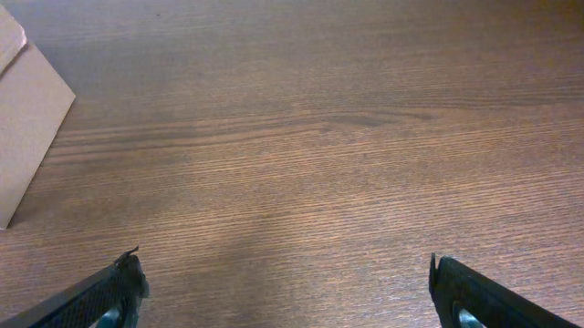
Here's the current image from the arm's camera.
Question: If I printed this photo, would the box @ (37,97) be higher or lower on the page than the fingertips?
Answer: In the photo, the box @ (37,97) appears higher than the fingertips.

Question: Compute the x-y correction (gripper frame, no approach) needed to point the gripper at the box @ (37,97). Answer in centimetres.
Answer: It's 20.1 centimetres left and 2.2 centimetres up.

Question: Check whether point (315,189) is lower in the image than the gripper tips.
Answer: No.

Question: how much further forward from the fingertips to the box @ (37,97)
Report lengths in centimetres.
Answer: Looks like 16.1 centimetres.

